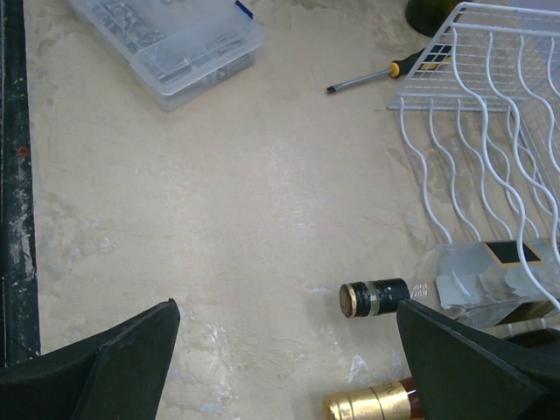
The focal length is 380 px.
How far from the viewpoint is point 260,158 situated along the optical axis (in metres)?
0.40

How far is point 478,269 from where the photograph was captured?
322 mm

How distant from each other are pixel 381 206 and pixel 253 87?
19.8cm

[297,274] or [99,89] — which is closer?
[297,274]

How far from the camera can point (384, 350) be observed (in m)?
0.35

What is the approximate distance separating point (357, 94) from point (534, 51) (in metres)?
0.20

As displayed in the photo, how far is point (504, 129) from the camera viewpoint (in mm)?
497

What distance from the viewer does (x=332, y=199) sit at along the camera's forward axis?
15.71 inches

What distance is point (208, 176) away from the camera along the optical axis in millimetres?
380

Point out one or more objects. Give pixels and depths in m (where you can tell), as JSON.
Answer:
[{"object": "black cap", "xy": [387, 296], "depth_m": 0.309}, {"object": "gold foil cap", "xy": [372, 405]}]

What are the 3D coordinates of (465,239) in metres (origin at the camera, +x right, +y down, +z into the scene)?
(0.207, 0.033, 0.414)

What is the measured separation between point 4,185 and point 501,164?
53.8 centimetres

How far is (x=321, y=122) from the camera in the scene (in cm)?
43.6

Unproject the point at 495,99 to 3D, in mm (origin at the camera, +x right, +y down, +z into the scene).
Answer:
(286, -147, 491)

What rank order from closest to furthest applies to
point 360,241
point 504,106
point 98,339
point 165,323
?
point 98,339 → point 165,323 → point 360,241 → point 504,106

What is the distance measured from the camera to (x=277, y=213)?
379 mm

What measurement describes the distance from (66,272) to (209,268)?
0.12 metres

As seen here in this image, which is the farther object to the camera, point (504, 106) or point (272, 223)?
point (504, 106)
